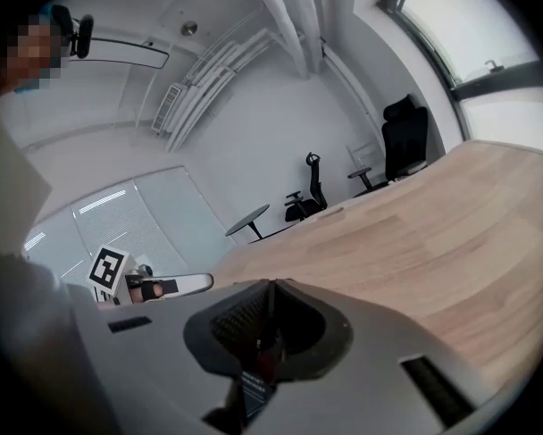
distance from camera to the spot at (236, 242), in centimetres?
Approx. 295.0 cm.

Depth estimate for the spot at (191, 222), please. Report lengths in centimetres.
Approx. 226.3 cm.

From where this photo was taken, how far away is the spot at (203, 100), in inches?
Approx. 63.5 in.

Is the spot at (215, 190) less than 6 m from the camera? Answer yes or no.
Yes.

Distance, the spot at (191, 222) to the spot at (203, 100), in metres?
Approx. 2.119 m.

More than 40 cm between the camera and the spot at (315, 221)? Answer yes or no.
Yes.

